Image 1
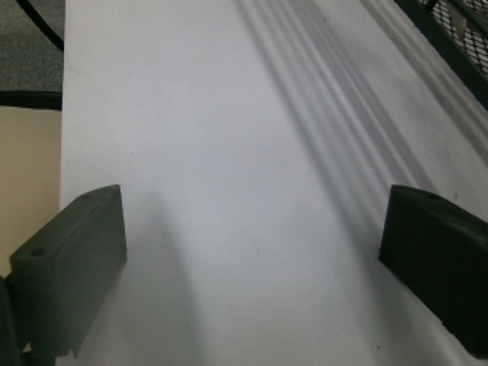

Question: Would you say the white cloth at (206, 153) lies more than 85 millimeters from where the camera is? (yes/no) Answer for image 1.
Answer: Yes.

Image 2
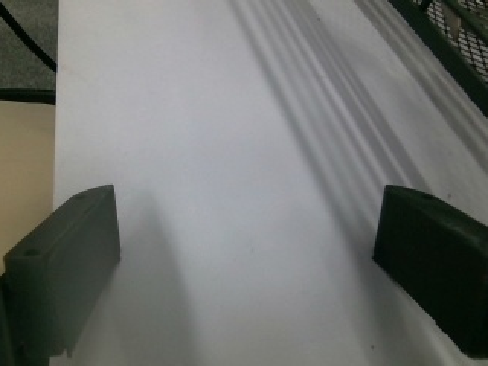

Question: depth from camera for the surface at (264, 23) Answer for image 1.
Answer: About 156 millimeters.

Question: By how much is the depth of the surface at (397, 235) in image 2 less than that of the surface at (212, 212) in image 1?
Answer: 24 millimeters.

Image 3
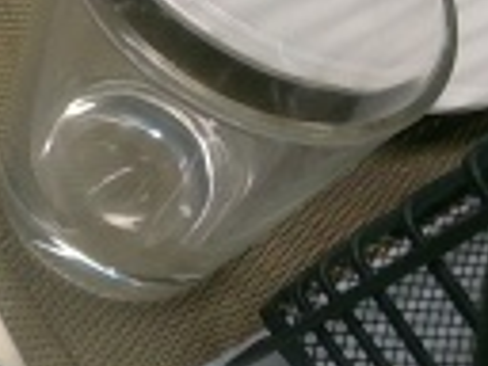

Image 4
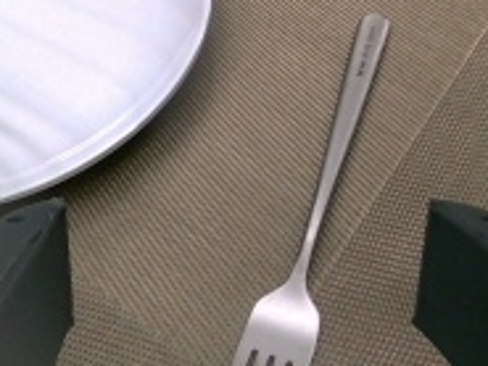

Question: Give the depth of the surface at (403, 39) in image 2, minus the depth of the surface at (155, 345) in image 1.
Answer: 67 millimeters.

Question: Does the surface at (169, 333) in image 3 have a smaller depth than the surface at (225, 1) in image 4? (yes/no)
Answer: Yes.

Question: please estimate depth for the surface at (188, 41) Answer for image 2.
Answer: About 147 millimeters.

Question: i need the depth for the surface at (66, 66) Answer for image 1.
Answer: About 138 millimeters.

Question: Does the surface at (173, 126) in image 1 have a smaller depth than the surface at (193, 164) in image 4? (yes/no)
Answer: Yes.

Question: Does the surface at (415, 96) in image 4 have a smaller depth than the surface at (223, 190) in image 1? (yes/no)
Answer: No.

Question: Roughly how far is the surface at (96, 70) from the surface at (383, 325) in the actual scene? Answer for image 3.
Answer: About 77 millimeters.

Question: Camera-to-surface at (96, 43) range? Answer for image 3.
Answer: About 131 millimeters.

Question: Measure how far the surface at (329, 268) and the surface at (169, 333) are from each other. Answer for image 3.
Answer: About 52 millimeters.

